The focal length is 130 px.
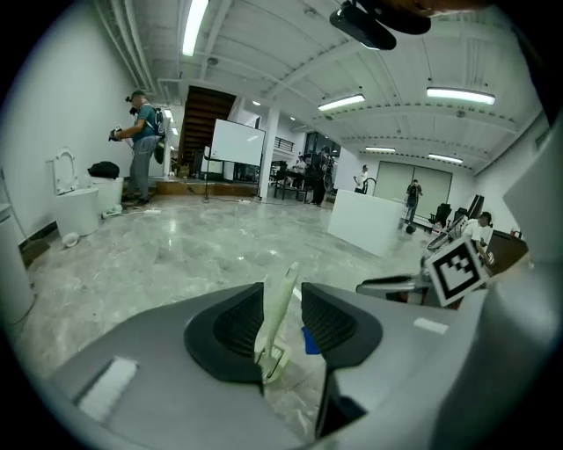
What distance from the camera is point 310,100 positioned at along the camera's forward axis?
2.542 meters

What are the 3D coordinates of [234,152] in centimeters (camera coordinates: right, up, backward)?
(-104.8, 145.2, -254.8)

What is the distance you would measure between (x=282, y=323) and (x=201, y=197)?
9.023 feet

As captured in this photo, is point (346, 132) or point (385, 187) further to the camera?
point (385, 187)

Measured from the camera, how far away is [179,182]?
2.328 m

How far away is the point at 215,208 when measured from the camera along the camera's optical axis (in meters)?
1.832

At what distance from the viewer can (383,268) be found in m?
0.917

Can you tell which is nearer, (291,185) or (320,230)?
(320,230)

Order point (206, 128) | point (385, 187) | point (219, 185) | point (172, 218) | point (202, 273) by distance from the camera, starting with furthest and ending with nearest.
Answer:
point (385, 187), point (206, 128), point (219, 185), point (172, 218), point (202, 273)

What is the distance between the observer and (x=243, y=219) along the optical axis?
1.592 metres

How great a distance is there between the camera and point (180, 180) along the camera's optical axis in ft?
8.612

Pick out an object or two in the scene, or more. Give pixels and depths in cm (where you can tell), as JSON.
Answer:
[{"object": "brush handle", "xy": [280, 300]}, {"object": "cloth", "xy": [310, 342], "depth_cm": 38.1}, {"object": "distance", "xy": [142, 145]}]

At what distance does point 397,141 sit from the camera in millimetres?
3245

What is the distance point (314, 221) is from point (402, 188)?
5483mm

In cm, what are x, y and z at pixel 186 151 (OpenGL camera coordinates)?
(-344.9, 244.1, -374.7)

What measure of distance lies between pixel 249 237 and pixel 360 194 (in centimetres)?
117.5

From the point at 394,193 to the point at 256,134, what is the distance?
6.002 meters

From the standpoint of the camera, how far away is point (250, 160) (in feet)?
9.205
